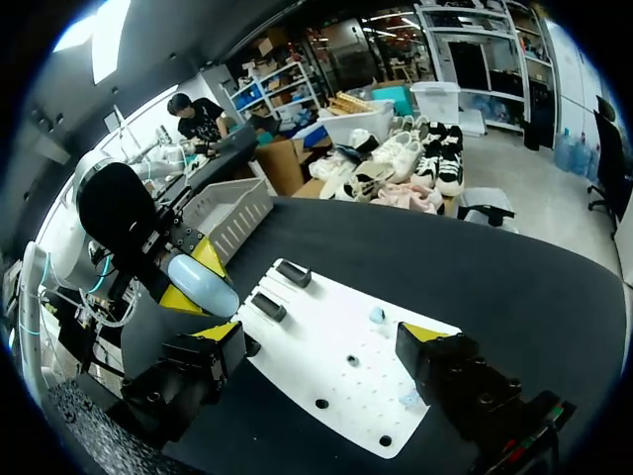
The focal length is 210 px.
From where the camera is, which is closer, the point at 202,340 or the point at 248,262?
the point at 202,340

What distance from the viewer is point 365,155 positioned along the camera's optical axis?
0.842 meters

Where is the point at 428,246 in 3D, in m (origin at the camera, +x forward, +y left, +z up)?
(0.270, -0.154, 0.002)

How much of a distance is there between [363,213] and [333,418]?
320 mm

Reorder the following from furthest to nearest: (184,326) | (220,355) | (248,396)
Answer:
1. (184,326)
2. (248,396)
3. (220,355)

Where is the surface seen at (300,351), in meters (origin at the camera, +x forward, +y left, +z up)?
(0.233, 0.026, -0.127)

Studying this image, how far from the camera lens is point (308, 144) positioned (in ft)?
6.321

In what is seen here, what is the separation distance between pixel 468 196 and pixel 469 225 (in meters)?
1.282

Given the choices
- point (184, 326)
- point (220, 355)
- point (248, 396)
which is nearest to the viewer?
point (220, 355)

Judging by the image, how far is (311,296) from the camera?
11.08 inches

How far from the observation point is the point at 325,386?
0.636 ft

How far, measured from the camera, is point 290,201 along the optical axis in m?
0.490

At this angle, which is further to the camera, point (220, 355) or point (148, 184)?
point (148, 184)

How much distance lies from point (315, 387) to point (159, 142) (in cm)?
221.8

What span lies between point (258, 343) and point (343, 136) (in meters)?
1.128

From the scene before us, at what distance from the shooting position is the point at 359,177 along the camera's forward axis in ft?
2.309

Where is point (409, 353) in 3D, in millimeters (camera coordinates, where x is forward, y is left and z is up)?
(83, -42, -50)

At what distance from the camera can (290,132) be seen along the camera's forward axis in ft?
10.220

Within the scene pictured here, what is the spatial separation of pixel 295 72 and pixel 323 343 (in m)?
3.868

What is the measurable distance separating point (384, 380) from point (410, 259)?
0.163 metres

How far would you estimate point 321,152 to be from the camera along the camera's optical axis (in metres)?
1.883

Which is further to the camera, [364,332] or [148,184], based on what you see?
[148,184]

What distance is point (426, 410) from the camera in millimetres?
139
